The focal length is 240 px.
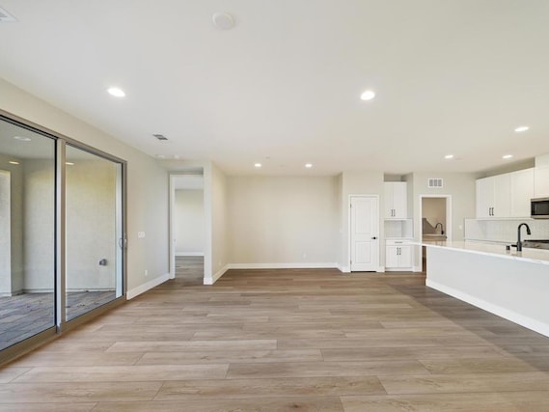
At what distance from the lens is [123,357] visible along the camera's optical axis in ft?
8.27

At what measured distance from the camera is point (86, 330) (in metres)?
3.16

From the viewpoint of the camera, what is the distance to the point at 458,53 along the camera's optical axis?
6.02ft

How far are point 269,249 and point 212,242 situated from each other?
6.69 ft

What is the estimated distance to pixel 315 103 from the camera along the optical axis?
2685mm

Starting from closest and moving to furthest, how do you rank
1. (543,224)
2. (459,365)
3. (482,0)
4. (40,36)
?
(482,0) < (40,36) < (459,365) < (543,224)

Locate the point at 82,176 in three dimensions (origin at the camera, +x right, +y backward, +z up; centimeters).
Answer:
(-295, -388, 46)

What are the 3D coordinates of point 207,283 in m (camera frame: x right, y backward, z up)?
(-1.42, -5.33, -1.68)

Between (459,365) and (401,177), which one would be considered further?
(401,177)

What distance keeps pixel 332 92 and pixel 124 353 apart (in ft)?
11.3

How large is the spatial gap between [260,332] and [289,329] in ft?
1.20

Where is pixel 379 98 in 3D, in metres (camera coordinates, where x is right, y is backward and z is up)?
(1.14, -2.55, 1.15)

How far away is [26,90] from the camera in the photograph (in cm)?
261

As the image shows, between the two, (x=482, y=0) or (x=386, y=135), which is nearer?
(x=482, y=0)

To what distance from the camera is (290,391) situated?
1951 millimetres

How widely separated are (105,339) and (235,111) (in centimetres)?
308

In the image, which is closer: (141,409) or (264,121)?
(141,409)

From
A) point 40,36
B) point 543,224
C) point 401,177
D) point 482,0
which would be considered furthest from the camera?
point 401,177

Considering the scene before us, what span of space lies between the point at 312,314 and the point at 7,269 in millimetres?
3709

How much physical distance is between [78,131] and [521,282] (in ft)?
20.4

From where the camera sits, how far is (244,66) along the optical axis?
81.2 inches

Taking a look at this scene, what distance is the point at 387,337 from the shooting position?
9.08 feet

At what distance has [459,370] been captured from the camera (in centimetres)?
211
